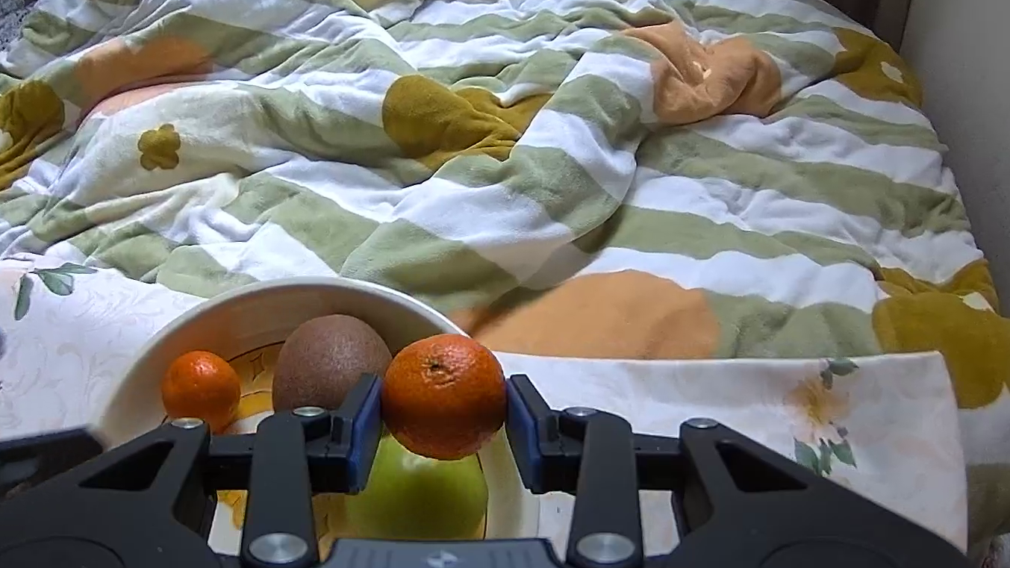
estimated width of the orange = 28 mm
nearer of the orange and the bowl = the orange
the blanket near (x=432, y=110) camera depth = 582 mm
